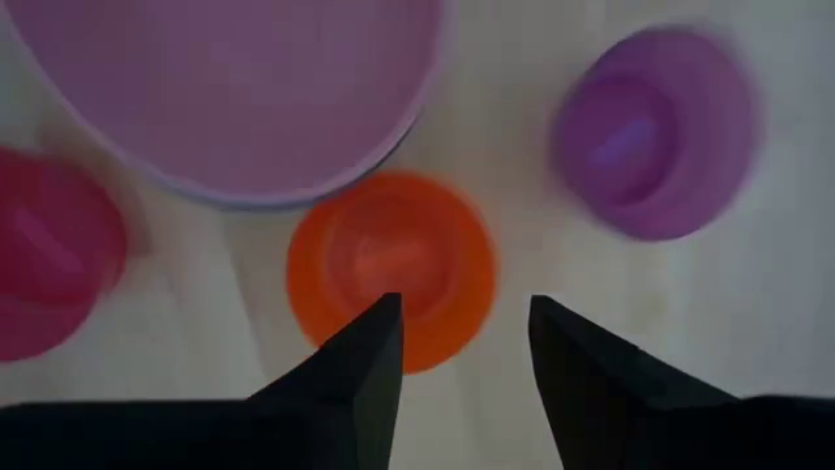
- which direction does the purple bowl seen at column 652, row 131 need to be dragged to reach the orange bowl seen at column 393, row 266, right or left?
- Left
- If the gripper travels 0.3 m the way it's pointing, do its fingertips pass the point level with the orange bowl seen at column 393, row 266?
- Yes
- Quick check: if the gripper pushes 0.4 m straight ahead, do the fingertips go beyond the purple bowl seen at column 652, row 131?
- Yes
- Vertically in the image, from the orange bowl seen at column 393, row 266 to the purple bowl seen at column 652, row 131: up or down?
- Up
